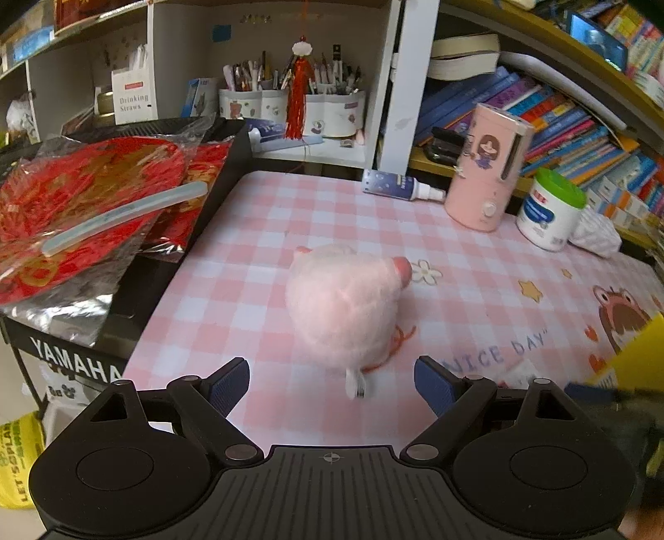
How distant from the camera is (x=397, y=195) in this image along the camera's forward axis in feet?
1.379

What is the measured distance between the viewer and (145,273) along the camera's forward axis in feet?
0.819

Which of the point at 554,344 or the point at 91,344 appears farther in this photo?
the point at 554,344

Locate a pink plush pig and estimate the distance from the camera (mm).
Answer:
(348, 303), 184 mm

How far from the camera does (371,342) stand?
0.195 meters

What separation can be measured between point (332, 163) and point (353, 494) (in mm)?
534

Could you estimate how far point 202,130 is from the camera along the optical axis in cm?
34.3

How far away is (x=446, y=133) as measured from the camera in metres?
0.437

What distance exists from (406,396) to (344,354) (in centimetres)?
6.8

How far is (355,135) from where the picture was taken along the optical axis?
0.585 m

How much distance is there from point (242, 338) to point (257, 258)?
0.325 ft

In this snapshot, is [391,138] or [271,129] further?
[271,129]

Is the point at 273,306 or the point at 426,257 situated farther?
the point at 426,257

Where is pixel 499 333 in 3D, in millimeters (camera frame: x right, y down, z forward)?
(164, 46, 273)

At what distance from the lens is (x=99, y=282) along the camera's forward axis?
0.624 ft

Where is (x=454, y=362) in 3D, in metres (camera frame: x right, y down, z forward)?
(0.103, 0.064, 0.246)

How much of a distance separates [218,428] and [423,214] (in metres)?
0.397

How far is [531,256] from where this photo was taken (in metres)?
0.378

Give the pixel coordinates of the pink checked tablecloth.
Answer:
[257,232]
